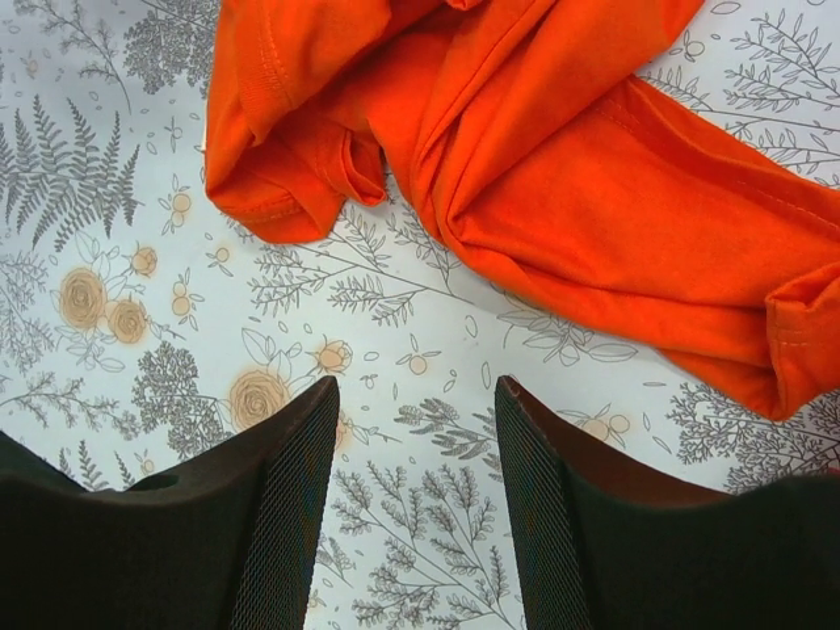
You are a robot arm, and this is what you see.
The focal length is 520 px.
Q: The orange cloth at (565,184) is how far from the camera?
(A) 22 cm
(B) 43 cm
A: A
Q: Is the gripper's aim off the orange cloth at (565,184) by no more than 3 cm?
(A) No
(B) Yes
A: A
